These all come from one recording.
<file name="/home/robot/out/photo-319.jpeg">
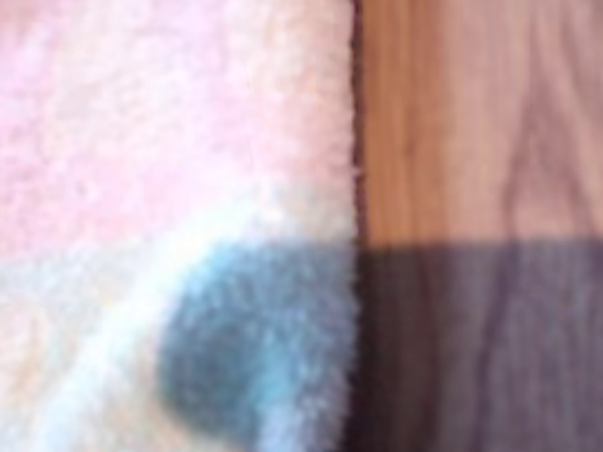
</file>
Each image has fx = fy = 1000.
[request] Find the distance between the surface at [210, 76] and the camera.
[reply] 0.152m
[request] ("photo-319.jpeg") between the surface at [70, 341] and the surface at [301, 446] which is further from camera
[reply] The surface at [70, 341]
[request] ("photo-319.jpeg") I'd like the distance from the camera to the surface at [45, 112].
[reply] 0.167m
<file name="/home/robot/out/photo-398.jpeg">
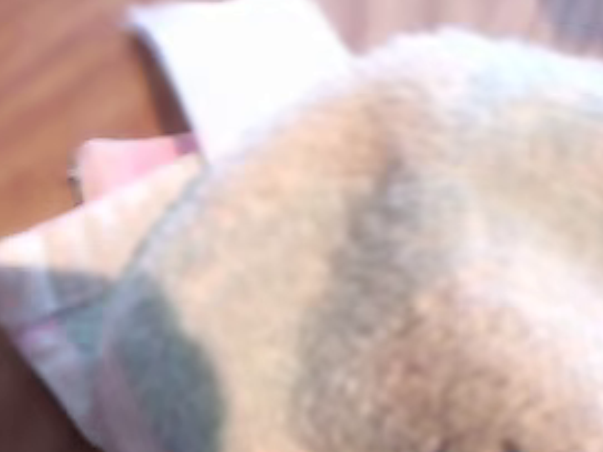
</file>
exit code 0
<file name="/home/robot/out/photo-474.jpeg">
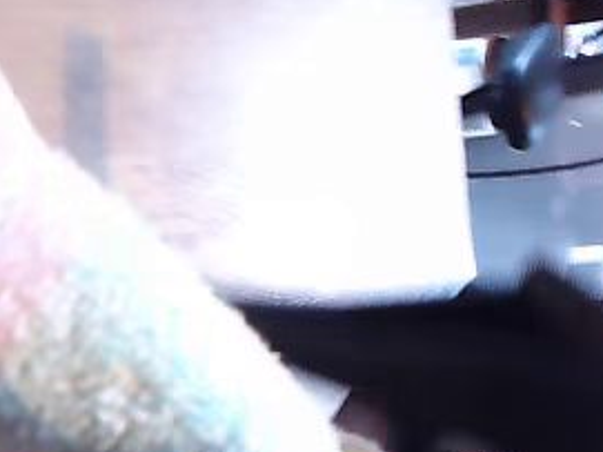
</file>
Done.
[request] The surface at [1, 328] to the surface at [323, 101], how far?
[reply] 0.354m
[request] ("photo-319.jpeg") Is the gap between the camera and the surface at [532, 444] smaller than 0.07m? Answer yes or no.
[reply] No
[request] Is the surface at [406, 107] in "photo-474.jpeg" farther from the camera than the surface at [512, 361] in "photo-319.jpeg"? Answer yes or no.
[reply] Yes
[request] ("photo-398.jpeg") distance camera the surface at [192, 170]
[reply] 0.160m
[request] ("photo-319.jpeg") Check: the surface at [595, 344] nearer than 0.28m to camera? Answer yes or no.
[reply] Yes
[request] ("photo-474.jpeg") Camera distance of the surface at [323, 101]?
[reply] 0.444m
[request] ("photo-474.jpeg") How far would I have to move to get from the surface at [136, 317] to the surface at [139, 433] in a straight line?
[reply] 0.013m
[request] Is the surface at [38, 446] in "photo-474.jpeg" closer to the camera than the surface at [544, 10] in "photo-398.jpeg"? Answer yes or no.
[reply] Yes
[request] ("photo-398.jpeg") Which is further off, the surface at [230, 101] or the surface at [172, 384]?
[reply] The surface at [230, 101]
